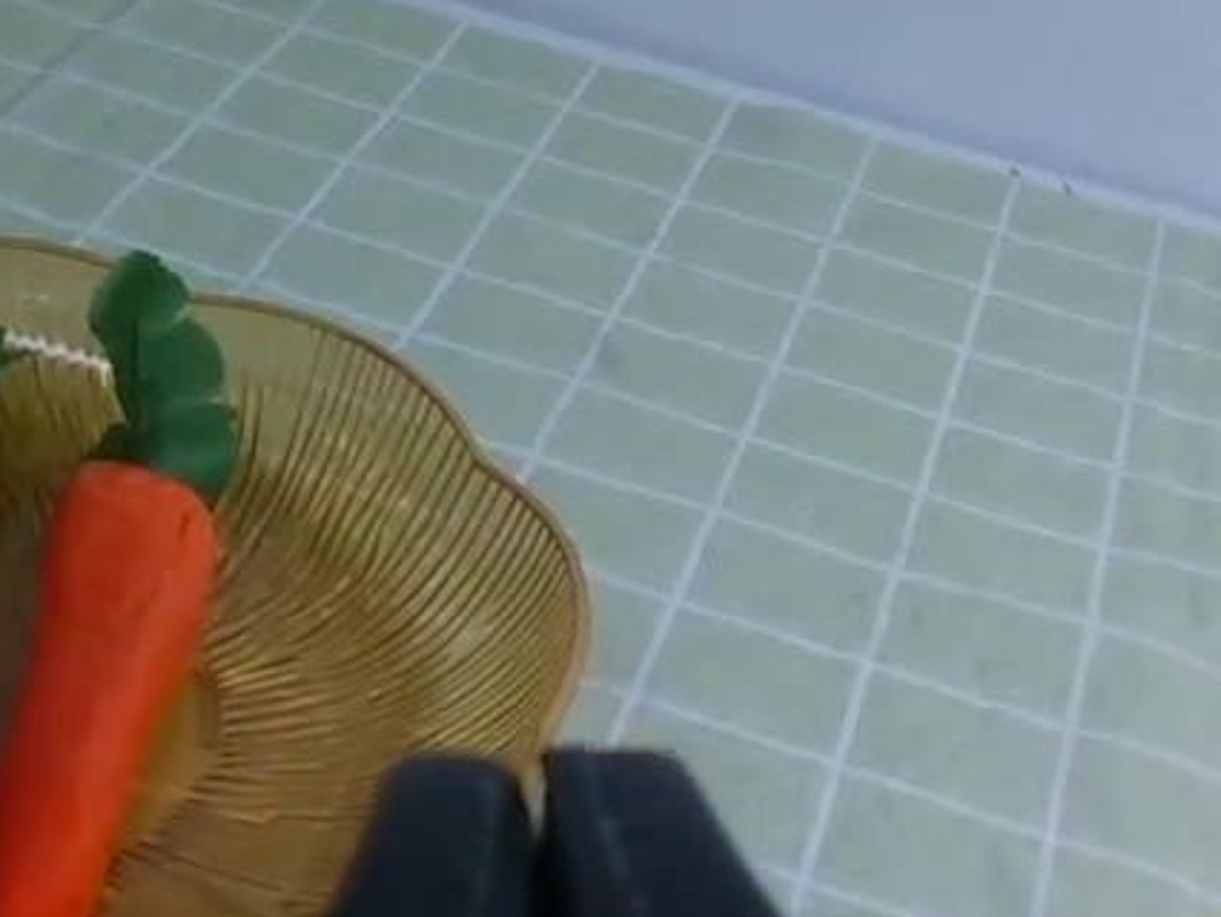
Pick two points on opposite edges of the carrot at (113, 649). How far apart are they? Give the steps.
Physical size ≈ 3.3 cm
Opposite edges: (34, 631), (191, 667)
Apparent size = √((191 - 34)² + (667 - 631)²) = 161 px
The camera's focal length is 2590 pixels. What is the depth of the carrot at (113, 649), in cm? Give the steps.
Depth = focal length · physical size / apparent size = 2590 · 3.3 / 161 = 53.1 cm
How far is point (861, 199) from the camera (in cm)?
83.4
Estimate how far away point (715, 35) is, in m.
0.889
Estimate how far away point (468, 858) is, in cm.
10.2
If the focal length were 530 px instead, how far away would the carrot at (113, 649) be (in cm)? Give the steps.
Depth = focal length · physical size / apparent size = 530 · 3.3 / 161 = 10.9 cm
